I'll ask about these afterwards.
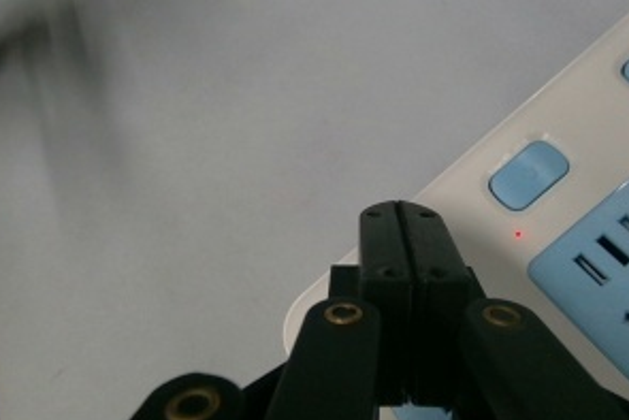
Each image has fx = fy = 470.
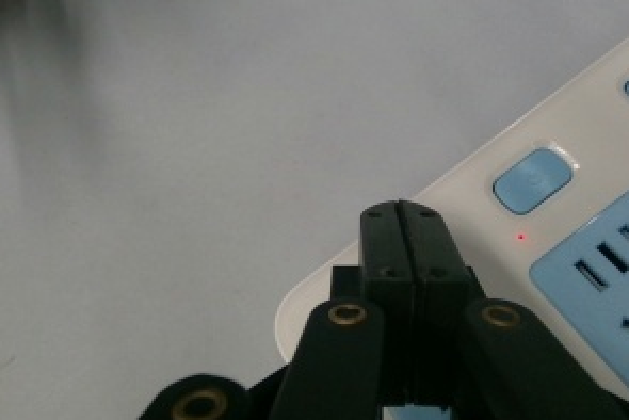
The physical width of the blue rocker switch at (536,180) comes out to 0.010 metres.
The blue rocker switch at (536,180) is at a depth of 0.113 metres.
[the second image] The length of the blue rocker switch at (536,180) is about 0.018 metres.
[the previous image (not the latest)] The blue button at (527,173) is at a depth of 0.111 metres.
